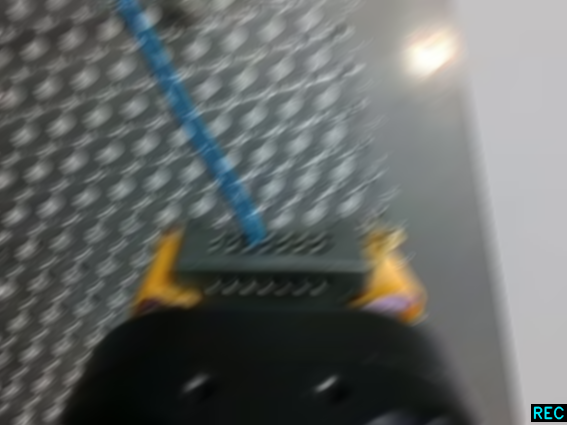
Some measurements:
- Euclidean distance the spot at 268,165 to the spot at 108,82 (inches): 4.0
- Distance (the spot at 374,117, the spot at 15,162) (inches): 8.0
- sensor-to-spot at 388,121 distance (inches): 12.5
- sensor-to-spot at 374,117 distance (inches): 12.5
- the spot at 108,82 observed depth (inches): 11.5
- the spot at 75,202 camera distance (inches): 11.8
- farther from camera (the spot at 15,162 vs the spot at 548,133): spot at 548,133
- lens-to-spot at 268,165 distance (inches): 12.6
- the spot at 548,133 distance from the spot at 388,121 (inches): 4.2
